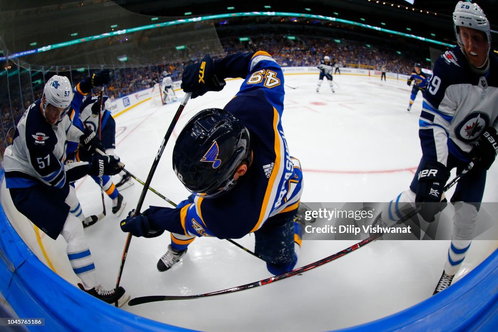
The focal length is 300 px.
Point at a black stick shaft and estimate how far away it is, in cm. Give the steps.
Location: (150, 179)
Edges: (116, 287), (187, 92)
Span in pixels = √((187 - 116)² + (287 - 92)²) = 208 px
Physical span ≈ 113.7 cm
Distance = focal length · physical span / span in pixels = 300 · 113.7 / 208 = 164.0 cm
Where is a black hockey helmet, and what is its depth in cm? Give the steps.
Location: (210, 152)
Edges: (194, 194), (226, 111)
Span in pixels = √((226 - 194)² + (194 - 111)²) = 89 px
Physical span ≈ 28.8 cm
Distance = focal length · physical span / span in pixels = 300 · 28.8 / 89 = 97.1 cm
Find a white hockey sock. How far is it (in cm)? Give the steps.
Location: (80, 252)
Edges: (67, 215), (90, 288)
Span in pixels = √((90 - 67)² + (288 - 215)²) = 77 px
Physical span ≈ 35.4 cm
Distance = focal length · physical span / span in pixels = 300 · 35.4 / 77 = 137.9 cm
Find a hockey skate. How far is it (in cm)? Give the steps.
Location: (108, 294)
Edges: (78, 285), (129, 299)
Span in pixels = √((129 - 78)² + (299 - 285)²) = 53 px
Physical span ≈ 25.3 cm
Distance = focal length · physical span / span in pixels = 300 · 25.3 / 53 = 143.2 cm
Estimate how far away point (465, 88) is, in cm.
120.1
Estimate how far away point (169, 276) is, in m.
1.60
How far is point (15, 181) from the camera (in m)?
1.34
